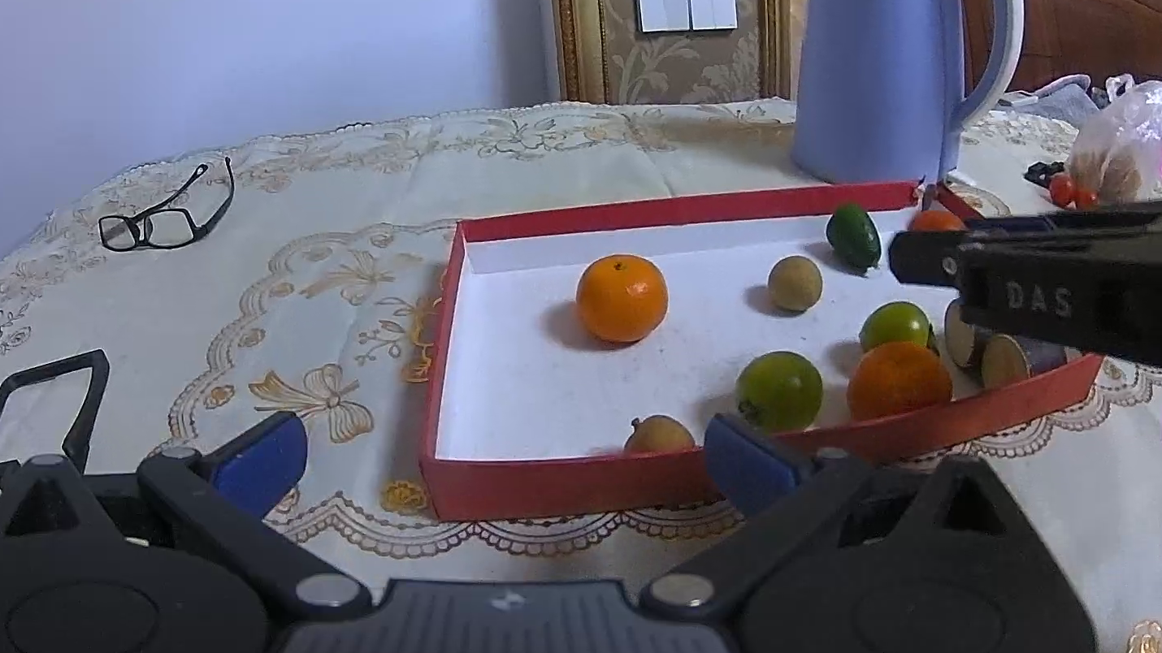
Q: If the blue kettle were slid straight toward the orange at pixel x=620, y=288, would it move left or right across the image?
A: left
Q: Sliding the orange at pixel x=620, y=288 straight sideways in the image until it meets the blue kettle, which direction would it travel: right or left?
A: right
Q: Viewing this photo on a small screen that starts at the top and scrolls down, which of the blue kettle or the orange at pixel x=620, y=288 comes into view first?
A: the blue kettle
